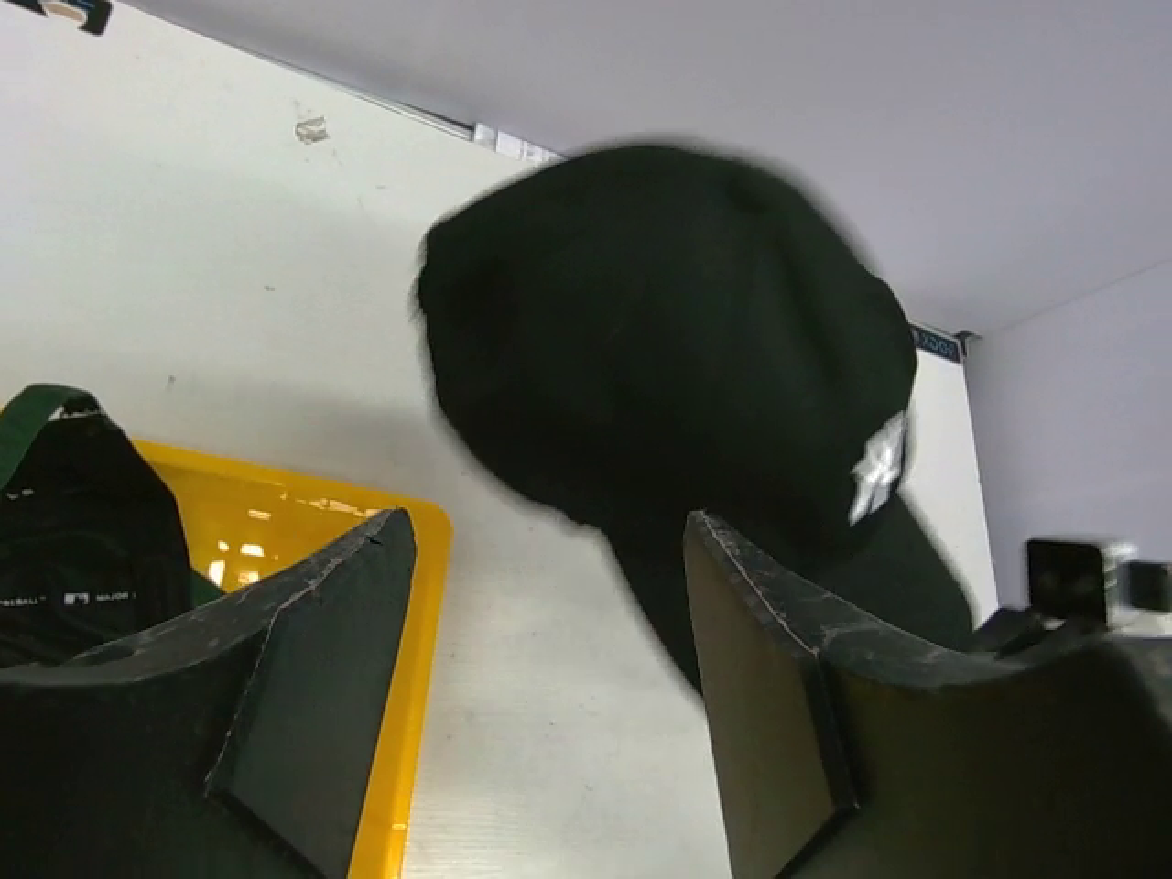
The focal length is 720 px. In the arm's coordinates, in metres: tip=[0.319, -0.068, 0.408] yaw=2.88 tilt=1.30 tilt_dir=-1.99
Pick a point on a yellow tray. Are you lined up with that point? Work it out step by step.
Yellow tray: at (253, 520)
Where the gripper would land if it went straight down: (269, 661)
Error right in the picture ≈ -0.025 m
Error up in the picture ≈ 0.090 m
Picture right, in the arm's axes = (cos(yaw), sin(yaw)) = (cos(2.88), sin(2.88)) = (-0.966, 0.259)
Picture up, in the arm's axes = (-sin(yaw), cos(yaw)) = (-0.259, -0.966)
Move = error right × picture right + error up × picture up = -0.025 × (-0.966, 0.259) + 0.090 × (-0.259, -0.966) = (0.001, -0.093) m
New position = tip + move = (0.319, -0.068) + (0.001, -0.093) = (0.320, -0.161) m
Length of the move = √(0.001² + (-0.093)²) = 0.093 m
Lined up (within 0.02 m)? 0.093 ≥ 0.02, so no
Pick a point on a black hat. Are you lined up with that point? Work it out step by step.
Black hat: at (661, 339)
Where the gripper would land if it went straight down: (269, 661)
Error right in the picture ≈ 0.051 m
Error up in the picture ≈ 0.072 m
Picture right, in the arm's axes = (cos(yaw), sin(yaw)) = (cos(2.88), sin(2.88)) = (-0.966, 0.259)
Picture up, in the arm's axes = (-sin(yaw), cos(yaw)) = (-0.259, -0.966)
Move = error right × picture right + error up × picture up = 0.051 × (-0.966, 0.259) + 0.072 × (-0.259, -0.966) = (-0.068, -0.056) m
New position = tip + move = (0.319, -0.068) + (-0.068, -0.056) = (0.251, -0.124) m
Length of the move = √((-0.068)² + (-0.056)²) = 0.088 m
Lined up (within 0.02 m)? 0.088 ≥ 0.02, so no
